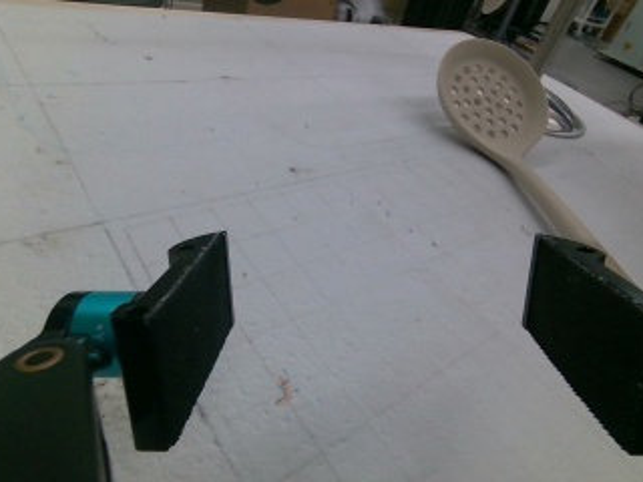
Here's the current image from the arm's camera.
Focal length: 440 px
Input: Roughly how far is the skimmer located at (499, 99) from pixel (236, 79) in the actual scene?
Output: 21.9 cm
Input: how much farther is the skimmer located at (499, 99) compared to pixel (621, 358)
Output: 29.6 cm
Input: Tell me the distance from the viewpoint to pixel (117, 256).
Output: 17.9 cm
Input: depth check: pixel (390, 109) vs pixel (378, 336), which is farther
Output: Pixel (390, 109)
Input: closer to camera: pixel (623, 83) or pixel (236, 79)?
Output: Pixel (236, 79)
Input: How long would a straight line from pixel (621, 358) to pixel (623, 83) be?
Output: 416.6 cm
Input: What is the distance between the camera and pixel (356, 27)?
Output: 56.8 cm
